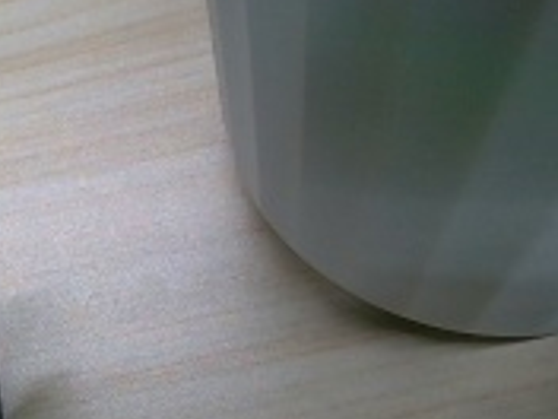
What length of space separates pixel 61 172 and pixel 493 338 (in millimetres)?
77

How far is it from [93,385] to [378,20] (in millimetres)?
70

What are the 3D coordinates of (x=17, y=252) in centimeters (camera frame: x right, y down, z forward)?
(-4.3, 0.7, 11.2)

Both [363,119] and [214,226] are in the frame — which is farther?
[214,226]

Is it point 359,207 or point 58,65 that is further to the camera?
point 58,65

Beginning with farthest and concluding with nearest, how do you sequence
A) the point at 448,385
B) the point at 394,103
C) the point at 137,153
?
the point at 137,153 > the point at 448,385 > the point at 394,103

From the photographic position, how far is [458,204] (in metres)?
0.071

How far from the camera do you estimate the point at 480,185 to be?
6.8cm

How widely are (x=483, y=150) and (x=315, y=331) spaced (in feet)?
0.164

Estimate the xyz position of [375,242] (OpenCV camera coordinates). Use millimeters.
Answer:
(12, 4, 84)

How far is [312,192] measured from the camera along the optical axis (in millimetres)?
84

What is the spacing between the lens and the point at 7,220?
4.54 inches

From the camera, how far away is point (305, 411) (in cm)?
9.9

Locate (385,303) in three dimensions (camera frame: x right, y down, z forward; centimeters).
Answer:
(1.5, 1.3, 9.5)

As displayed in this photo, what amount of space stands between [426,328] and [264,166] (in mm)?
38

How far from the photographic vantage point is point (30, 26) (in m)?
0.137

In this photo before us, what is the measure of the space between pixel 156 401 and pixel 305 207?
0.038 m

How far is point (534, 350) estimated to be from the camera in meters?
0.104

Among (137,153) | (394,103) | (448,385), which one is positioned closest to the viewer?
(394,103)

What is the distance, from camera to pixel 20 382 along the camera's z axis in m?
0.101

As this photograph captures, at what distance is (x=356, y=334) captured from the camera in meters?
0.105

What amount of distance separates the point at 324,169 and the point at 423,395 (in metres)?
0.042

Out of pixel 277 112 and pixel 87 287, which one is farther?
pixel 87 287
